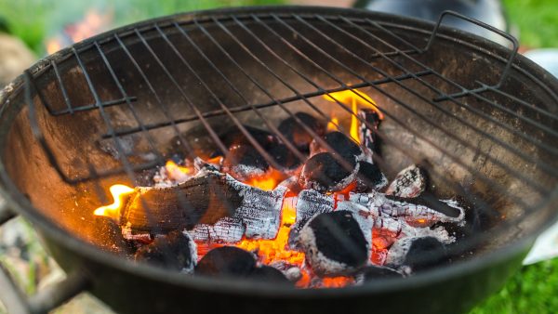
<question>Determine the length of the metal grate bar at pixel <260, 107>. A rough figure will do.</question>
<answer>30 cm</answer>
